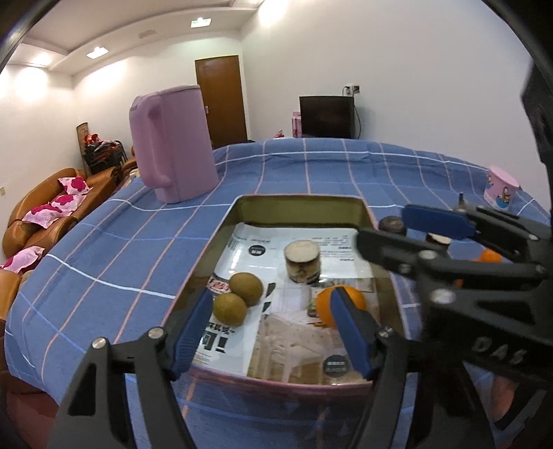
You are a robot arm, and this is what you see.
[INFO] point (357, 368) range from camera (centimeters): 7
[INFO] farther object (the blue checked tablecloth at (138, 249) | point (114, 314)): blue checked tablecloth at (138, 249)
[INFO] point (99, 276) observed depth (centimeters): 21
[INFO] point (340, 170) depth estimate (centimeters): 40
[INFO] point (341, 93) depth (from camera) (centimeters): 151
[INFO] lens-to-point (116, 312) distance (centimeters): 17
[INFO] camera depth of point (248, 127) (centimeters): 409
